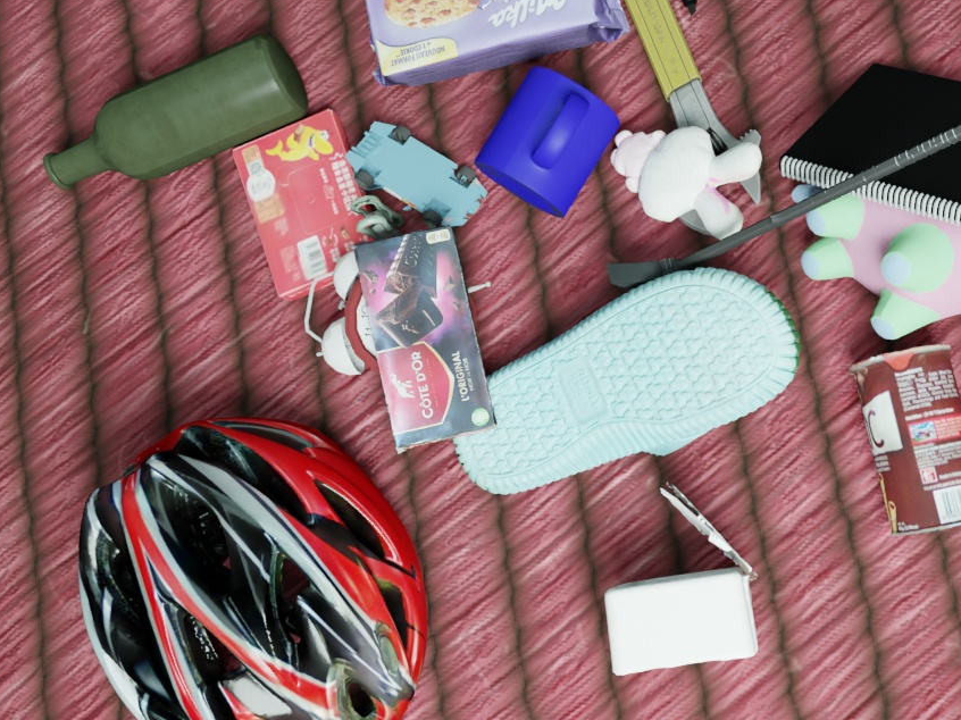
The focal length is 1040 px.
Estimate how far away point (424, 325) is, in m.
0.743
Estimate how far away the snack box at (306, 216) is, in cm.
83.3
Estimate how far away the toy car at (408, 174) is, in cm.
81.9
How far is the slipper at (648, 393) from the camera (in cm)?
75.4
